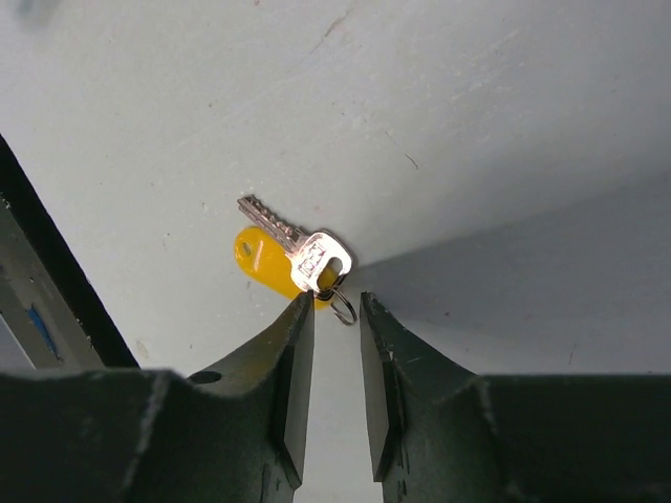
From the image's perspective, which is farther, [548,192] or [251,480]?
[548,192]

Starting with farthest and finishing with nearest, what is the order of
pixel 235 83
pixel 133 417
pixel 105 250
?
pixel 105 250 → pixel 235 83 → pixel 133 417

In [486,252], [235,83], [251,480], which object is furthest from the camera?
[235,83]

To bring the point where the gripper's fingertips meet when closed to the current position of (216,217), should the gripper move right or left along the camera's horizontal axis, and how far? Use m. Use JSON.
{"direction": "left", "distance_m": 0.053}

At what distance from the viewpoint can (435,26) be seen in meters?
0.112

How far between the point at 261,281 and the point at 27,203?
20.7 centimetres

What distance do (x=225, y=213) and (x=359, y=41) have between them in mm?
90

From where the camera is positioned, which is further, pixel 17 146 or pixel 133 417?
pixel 17 146

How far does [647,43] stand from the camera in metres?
0.093

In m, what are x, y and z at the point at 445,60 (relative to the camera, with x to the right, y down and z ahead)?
(0.029, -0.054, 0.114)

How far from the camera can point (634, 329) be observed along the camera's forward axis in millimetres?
116

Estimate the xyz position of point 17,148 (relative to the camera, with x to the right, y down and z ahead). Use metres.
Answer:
(-0.194, -0.064, 0.243)

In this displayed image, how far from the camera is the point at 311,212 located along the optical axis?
6.11 inches

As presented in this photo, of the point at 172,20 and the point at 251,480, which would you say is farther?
the point at 172,20

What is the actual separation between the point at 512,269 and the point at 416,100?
0.195ft

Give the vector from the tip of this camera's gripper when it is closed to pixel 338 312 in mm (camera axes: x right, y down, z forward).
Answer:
(0, 7, 18)

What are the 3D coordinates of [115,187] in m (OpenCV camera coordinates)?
(-0.115, -0.034, 0.209)

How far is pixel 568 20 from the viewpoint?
0.321ft

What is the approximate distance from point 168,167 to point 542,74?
0.498 ft

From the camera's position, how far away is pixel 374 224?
0.144 m

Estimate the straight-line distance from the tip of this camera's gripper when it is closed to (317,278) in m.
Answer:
0.013

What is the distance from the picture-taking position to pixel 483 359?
143 millimetres

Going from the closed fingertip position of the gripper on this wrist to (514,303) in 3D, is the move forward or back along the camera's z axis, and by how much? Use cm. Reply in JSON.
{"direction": "back", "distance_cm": 1.9}

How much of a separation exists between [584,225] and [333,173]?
0.261ft

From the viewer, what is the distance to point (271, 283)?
172 mm

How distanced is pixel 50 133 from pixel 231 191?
5.03 inches

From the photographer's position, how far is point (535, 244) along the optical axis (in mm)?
121
